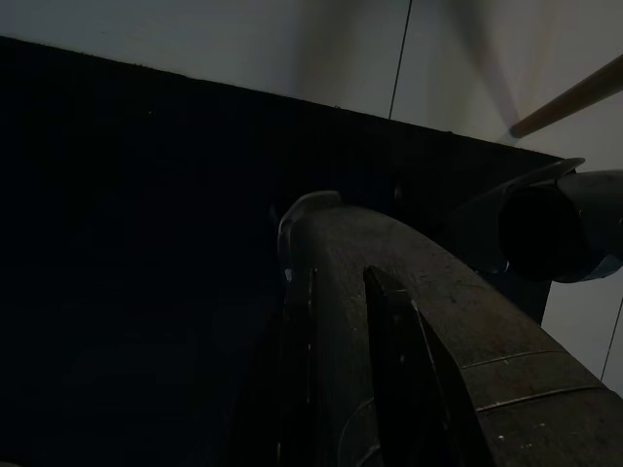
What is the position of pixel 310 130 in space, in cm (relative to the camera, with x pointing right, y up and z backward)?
(-0.6, 13.9, -54.2)

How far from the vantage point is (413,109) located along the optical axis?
22.89 inches

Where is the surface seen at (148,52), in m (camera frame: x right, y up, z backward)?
(-0.204, 0.222, -0.486)

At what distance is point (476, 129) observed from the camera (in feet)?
1.999

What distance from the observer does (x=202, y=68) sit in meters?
0.502

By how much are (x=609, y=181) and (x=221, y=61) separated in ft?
1.438

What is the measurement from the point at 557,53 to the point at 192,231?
61.8cm

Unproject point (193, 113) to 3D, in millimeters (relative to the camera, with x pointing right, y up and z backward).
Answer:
(-154, 152, -506)

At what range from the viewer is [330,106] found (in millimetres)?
546

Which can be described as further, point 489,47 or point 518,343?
point 489,47

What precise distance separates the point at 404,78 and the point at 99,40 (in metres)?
0.399

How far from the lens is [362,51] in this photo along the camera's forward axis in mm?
548

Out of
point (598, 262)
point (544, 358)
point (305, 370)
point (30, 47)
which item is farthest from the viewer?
point (30, 47)

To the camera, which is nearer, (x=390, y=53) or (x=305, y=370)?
(x=305, y=370)

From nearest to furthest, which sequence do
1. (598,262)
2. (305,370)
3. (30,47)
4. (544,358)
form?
(305,370) < (544,358) < (598,262) < (30,47)

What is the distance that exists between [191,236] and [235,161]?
0.379 feet

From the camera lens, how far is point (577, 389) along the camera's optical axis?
0.106 m

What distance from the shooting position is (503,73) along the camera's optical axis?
23.95 inches

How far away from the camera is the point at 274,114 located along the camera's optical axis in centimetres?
53.0

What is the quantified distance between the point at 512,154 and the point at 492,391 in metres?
0.604

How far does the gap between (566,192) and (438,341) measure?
29.2cm

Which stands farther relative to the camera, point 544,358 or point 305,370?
point 544,358

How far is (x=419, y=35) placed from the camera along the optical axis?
567mm
